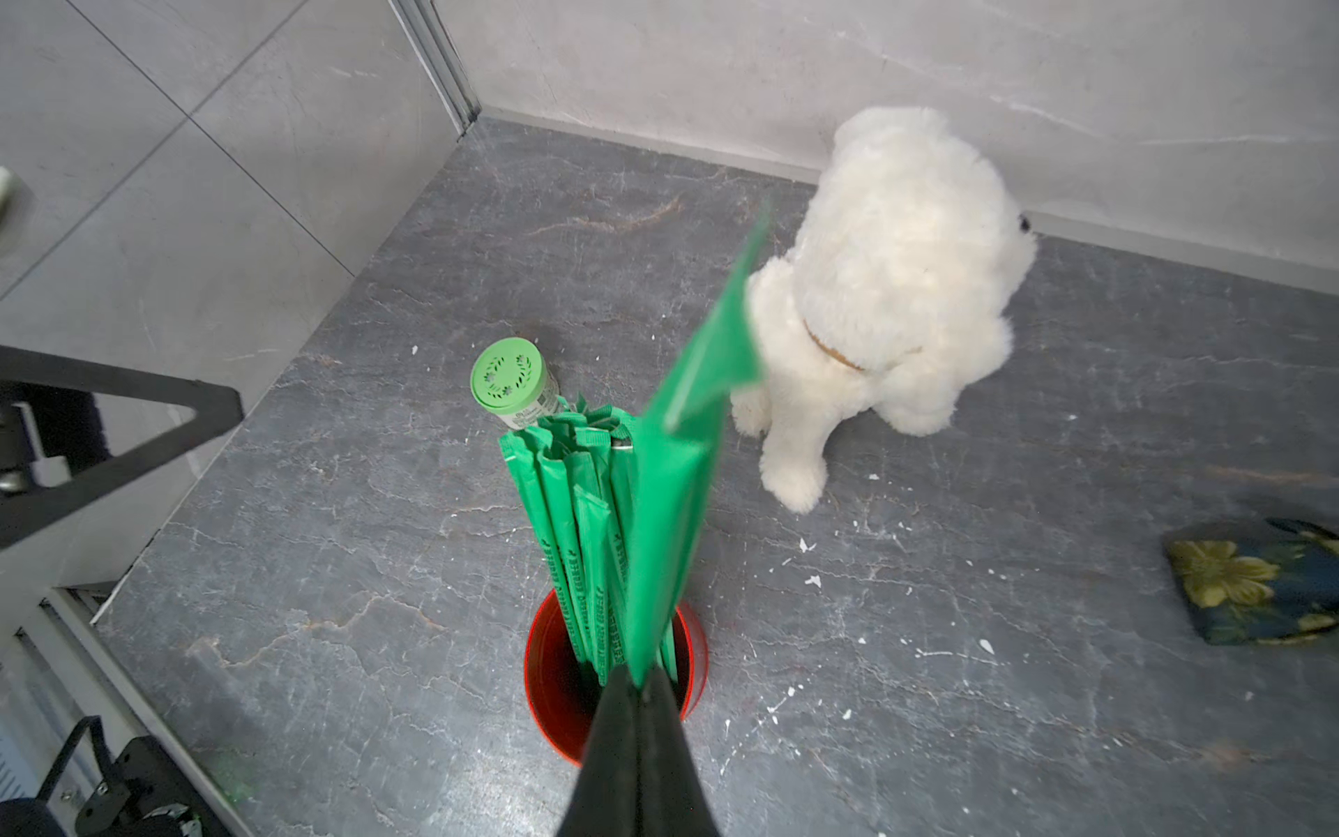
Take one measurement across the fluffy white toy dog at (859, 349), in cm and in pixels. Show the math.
Real span ≈ 22.9 cm
Edge pixels: (774, 494), (977, 150)
Apparent span = √((977 - 774)² + (494 - 150)²) = 399 px
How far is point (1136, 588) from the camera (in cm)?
30.7
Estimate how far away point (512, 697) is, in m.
0.36
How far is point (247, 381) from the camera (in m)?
0.57
